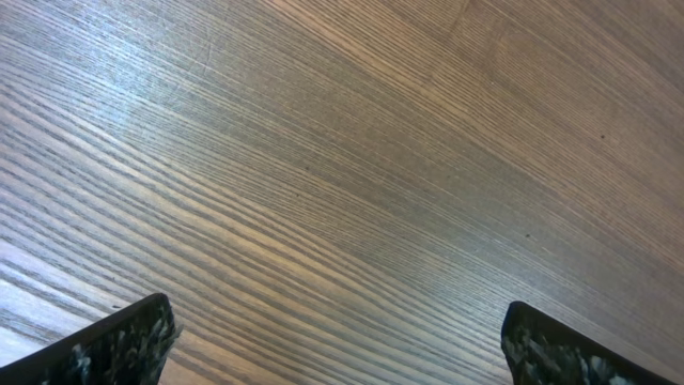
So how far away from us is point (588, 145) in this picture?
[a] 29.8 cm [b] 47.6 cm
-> a
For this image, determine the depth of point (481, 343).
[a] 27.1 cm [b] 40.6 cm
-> a
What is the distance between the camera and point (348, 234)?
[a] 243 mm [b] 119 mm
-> a
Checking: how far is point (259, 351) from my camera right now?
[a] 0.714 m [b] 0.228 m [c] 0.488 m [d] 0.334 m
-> b
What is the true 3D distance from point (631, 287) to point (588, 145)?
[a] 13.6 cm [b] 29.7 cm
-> a
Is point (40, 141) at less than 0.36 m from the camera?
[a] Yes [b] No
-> a
